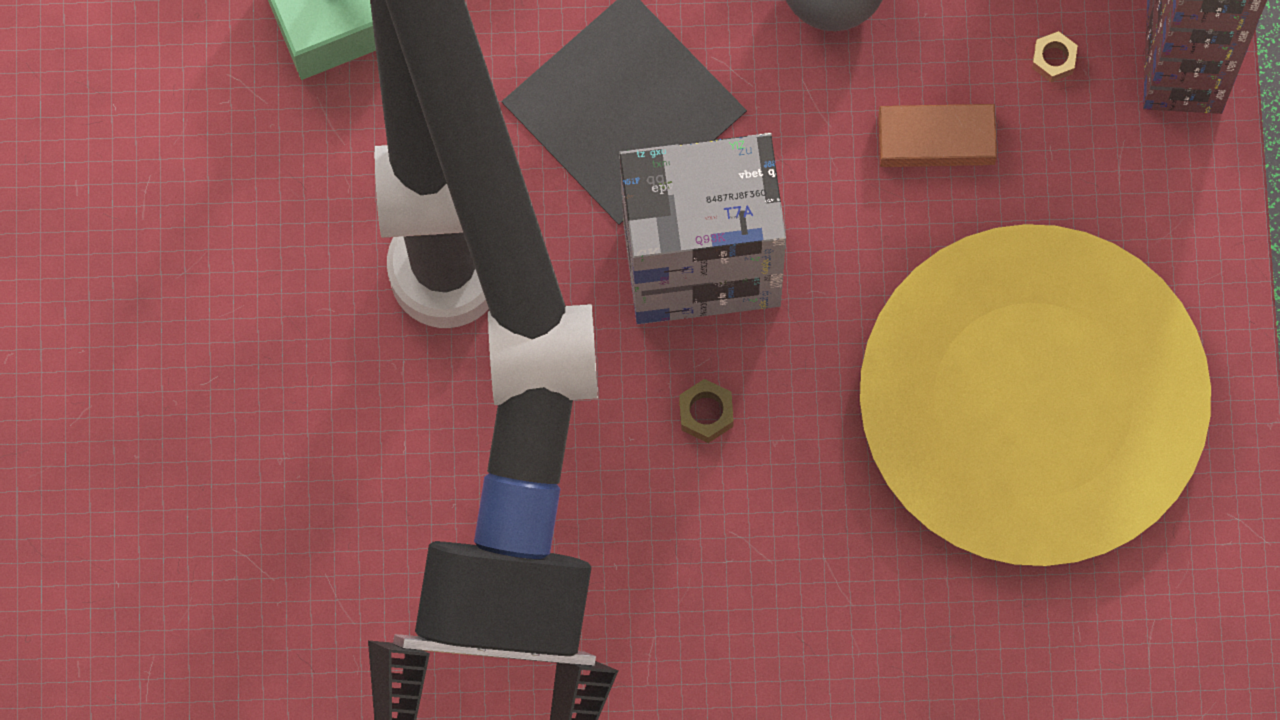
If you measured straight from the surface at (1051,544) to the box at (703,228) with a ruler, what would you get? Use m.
0.3 meters
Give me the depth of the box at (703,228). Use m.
2.6 meters
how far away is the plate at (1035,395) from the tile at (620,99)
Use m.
0.3 meters
